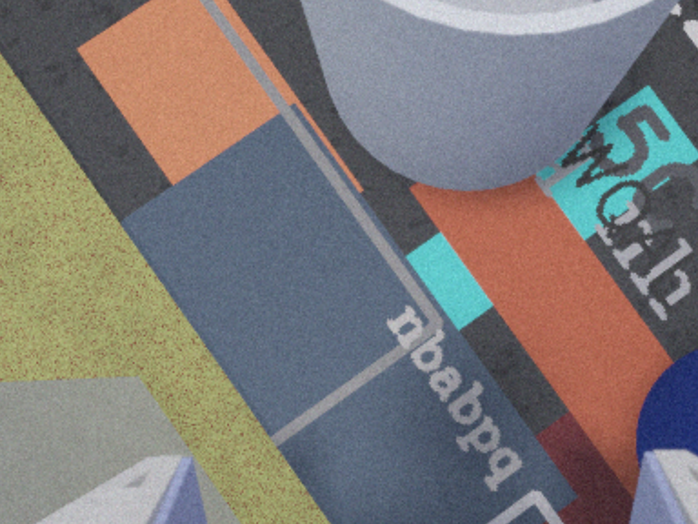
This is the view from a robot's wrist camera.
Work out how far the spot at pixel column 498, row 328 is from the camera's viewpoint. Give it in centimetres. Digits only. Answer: 18.4
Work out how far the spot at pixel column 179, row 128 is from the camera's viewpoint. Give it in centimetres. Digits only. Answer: 20.0
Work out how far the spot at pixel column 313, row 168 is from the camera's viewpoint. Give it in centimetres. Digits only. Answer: 19.5
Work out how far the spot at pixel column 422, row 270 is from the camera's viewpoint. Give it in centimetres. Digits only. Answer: 18.8
